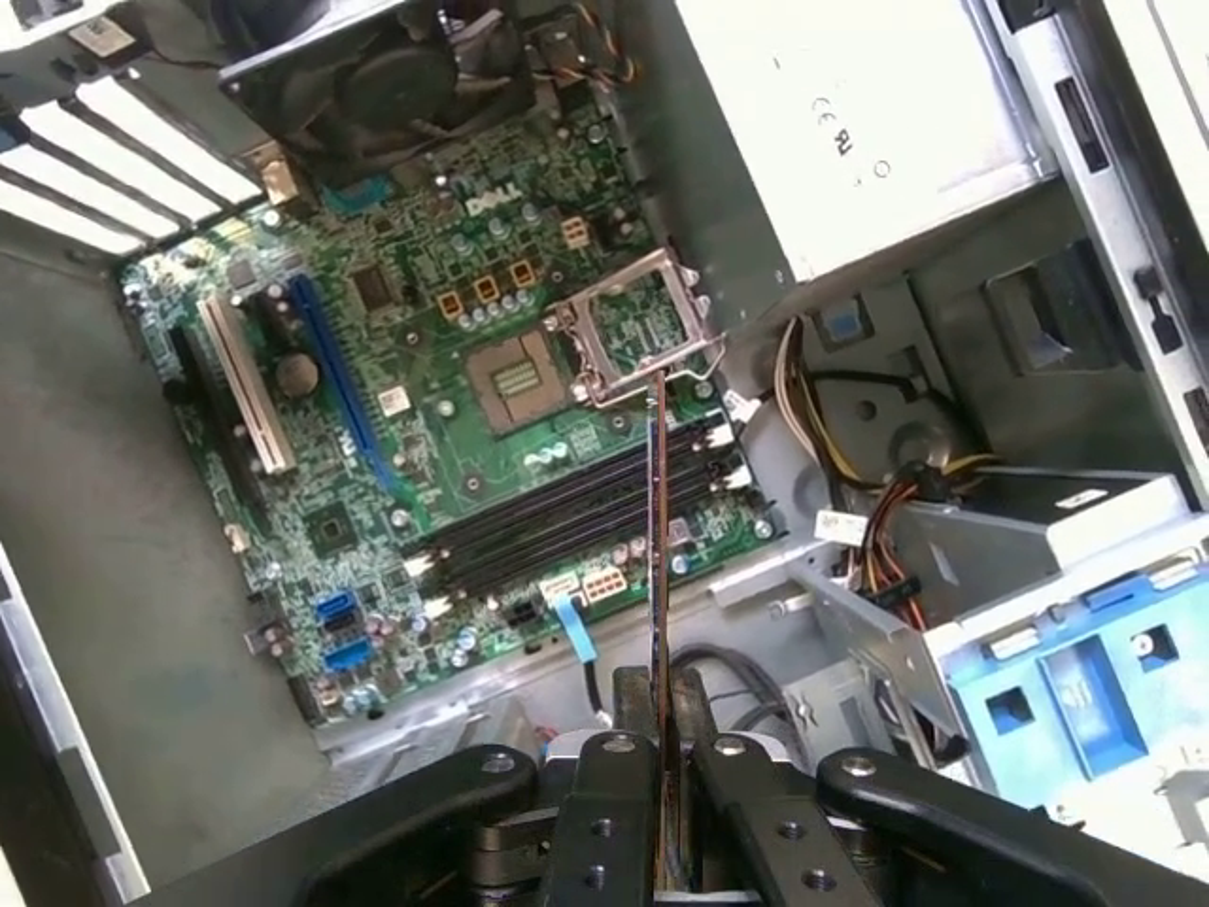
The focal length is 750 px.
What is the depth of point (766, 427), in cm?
36.3
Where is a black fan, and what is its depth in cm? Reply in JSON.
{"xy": [363, 95], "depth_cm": 25.2}
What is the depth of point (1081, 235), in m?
0.217
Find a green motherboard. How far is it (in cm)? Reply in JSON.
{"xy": [425, 480], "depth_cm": 35.6}
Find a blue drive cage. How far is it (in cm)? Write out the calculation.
Location: (1102, 679)
Edge pixels: (1065, 605), (1134, 758)
Apparent size = sqrt((1134 - 1065)^2 + (758 - 605)^2) = 168 px
Actual size ≈ 4.5 cm
Depth = focal length * actual size / apparent size = 750 * 4.5 / 168 = 20.1 cm
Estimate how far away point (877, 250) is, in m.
0.212
